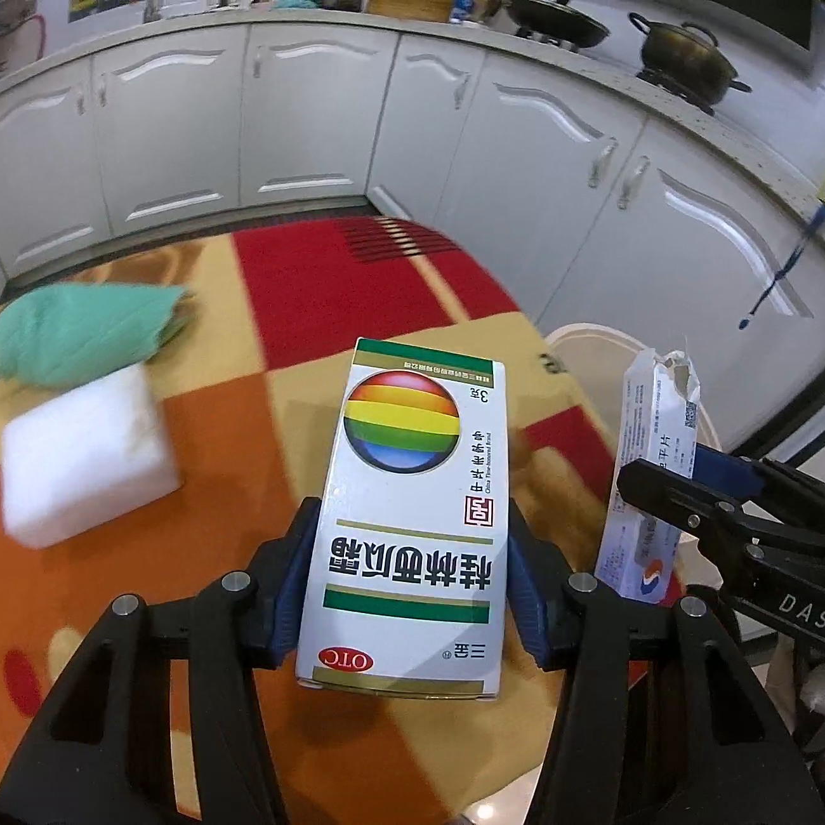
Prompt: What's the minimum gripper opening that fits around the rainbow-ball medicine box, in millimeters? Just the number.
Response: 49

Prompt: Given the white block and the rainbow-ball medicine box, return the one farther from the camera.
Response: white block

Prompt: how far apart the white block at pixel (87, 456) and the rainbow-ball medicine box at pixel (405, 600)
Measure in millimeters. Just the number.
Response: 132

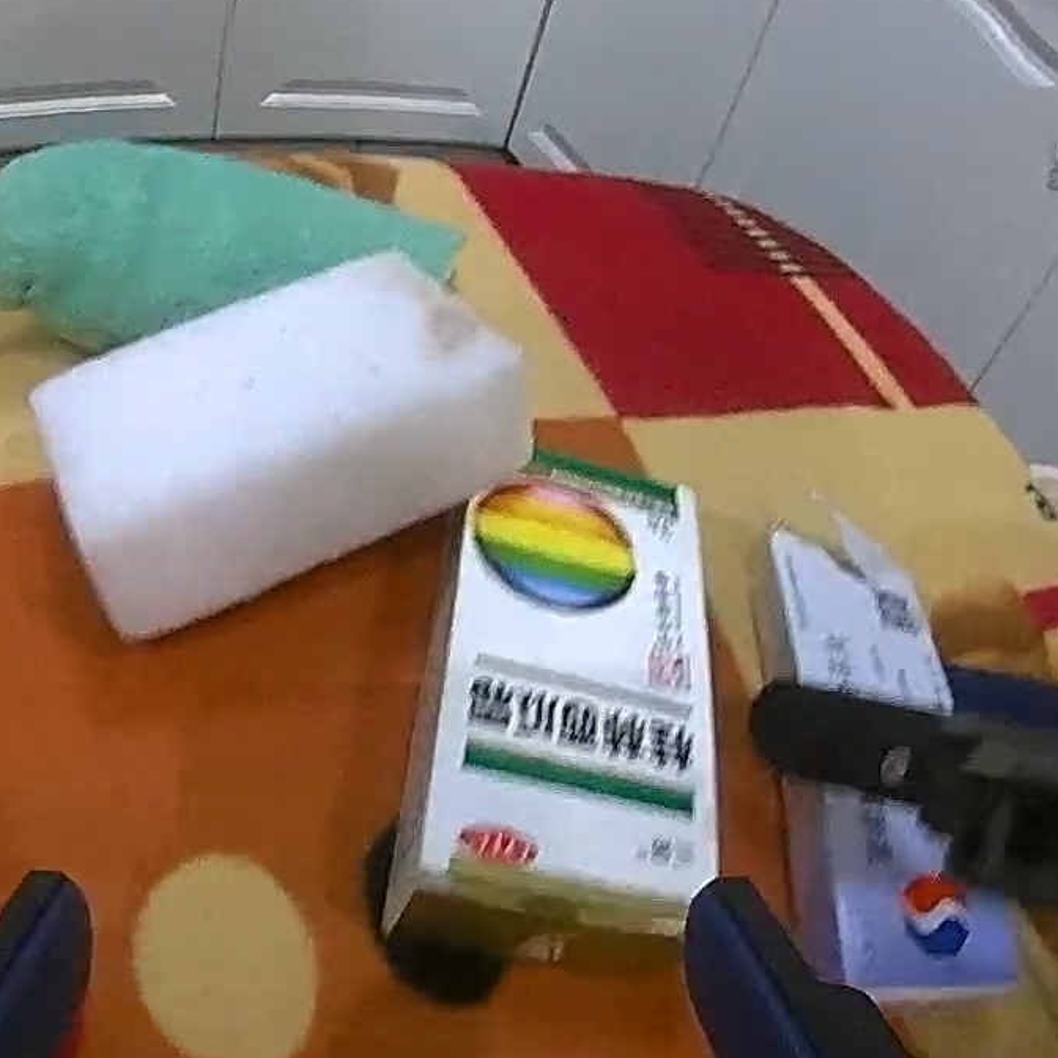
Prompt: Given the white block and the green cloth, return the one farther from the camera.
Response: green cloth

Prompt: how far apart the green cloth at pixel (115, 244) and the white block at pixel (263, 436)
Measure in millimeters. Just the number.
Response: 80

